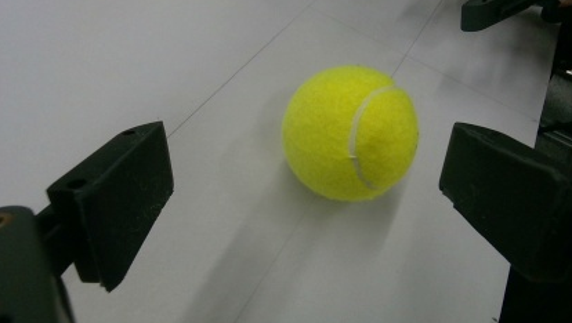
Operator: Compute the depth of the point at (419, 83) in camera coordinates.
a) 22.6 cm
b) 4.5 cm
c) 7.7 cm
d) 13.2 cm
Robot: a)
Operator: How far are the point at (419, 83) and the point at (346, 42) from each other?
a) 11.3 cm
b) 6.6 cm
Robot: b)
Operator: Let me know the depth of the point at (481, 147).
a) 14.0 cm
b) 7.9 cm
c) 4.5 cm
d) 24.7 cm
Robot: b)
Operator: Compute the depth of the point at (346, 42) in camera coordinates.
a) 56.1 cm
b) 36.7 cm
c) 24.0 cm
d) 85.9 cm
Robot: c)
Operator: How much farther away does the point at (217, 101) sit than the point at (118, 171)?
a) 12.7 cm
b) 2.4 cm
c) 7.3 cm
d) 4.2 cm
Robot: a)
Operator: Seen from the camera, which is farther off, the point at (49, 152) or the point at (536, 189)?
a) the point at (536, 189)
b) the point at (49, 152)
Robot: b)
